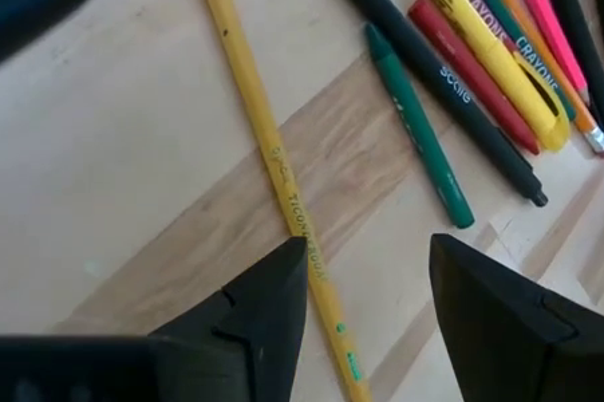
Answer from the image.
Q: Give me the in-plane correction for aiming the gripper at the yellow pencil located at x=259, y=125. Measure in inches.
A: 1.3 to the left / 1.0 up
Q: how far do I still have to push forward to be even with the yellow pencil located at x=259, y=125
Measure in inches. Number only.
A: 1.5
